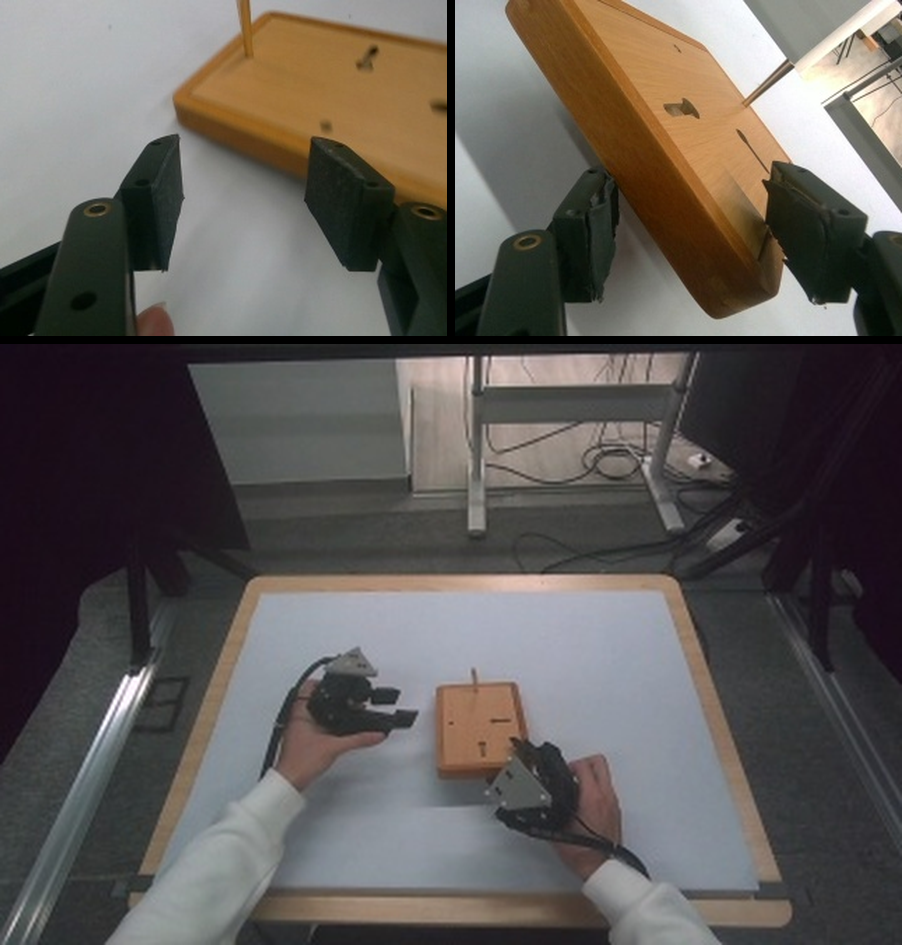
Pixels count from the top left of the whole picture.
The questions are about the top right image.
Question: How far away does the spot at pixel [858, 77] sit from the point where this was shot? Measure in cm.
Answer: 358.3

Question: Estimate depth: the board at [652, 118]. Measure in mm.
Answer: 81

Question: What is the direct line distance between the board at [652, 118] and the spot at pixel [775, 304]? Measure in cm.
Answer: 14.8

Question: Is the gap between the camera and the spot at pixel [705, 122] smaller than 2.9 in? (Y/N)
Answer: N.

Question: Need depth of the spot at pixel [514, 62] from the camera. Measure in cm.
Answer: 14.9

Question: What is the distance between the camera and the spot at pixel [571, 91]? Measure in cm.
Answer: 8.4

